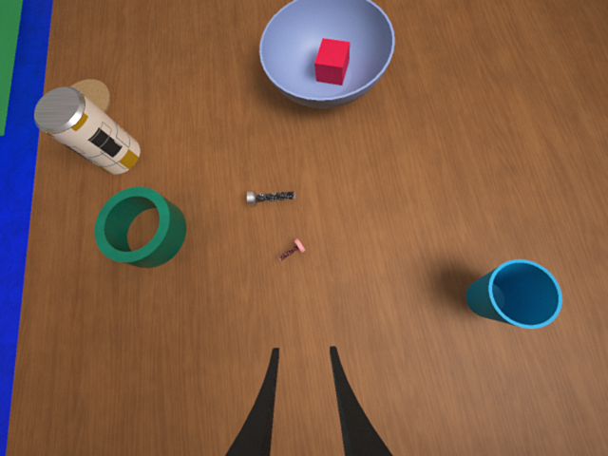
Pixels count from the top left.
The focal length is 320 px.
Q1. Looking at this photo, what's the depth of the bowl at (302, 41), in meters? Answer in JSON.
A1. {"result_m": 0.505}

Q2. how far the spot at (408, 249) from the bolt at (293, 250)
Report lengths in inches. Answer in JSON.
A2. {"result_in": 6.0}

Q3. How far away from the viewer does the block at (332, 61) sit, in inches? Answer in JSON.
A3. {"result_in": 18.2}

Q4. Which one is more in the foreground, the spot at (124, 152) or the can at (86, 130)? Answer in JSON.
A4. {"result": "can at (86, 130)"}

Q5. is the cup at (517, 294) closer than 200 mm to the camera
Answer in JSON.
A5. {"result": false}

